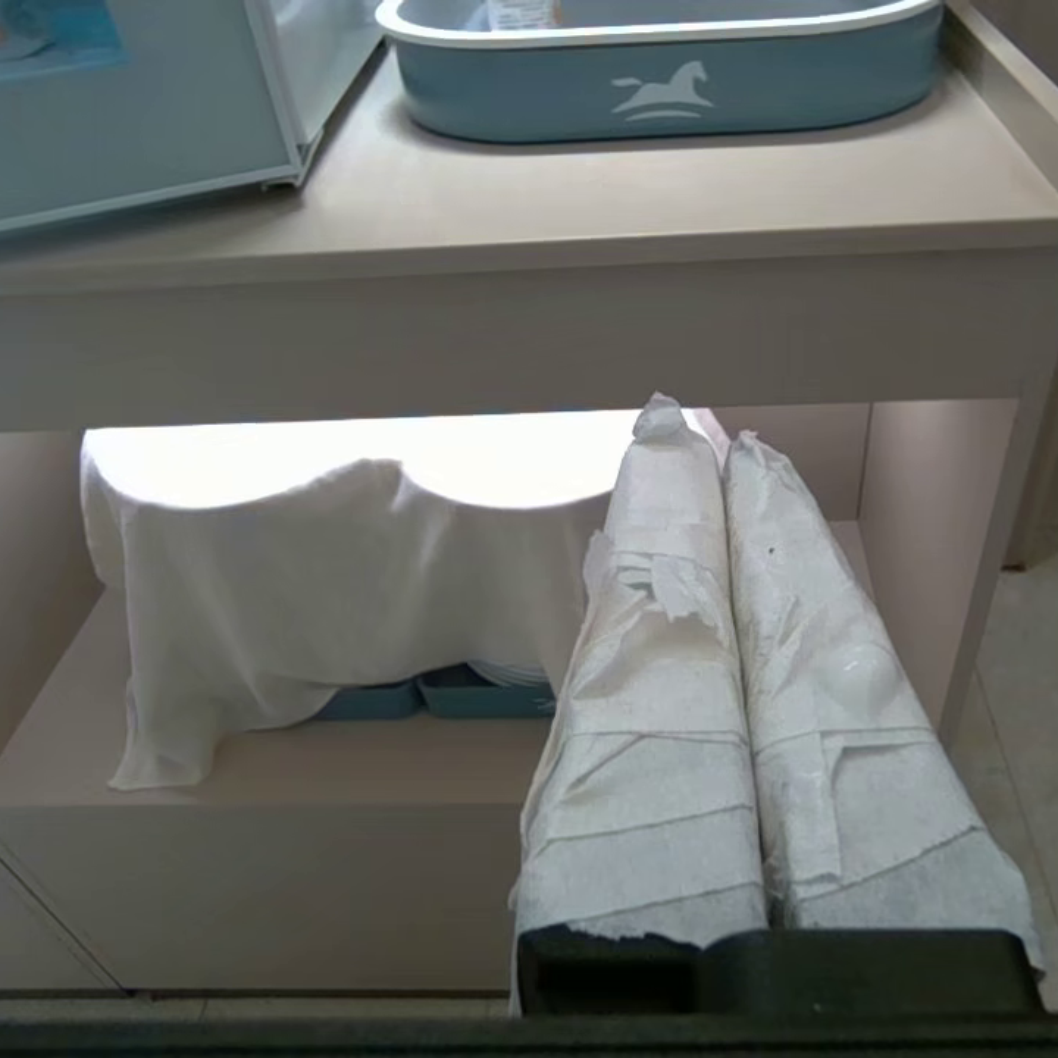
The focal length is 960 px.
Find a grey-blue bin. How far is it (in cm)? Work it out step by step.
Pixel: (654, 68)
Opposite edges: (400, 71), (938, 71)
Size in pixels = 938 - 400 = 538 px
Physical size ≈ 31.4 cm
Depth = focal length · physical size / size in pixels = 960 · 31.4 / 538 = 56.0 cm
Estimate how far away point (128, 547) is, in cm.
75.1
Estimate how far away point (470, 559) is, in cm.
72.4
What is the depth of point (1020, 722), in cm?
128.4
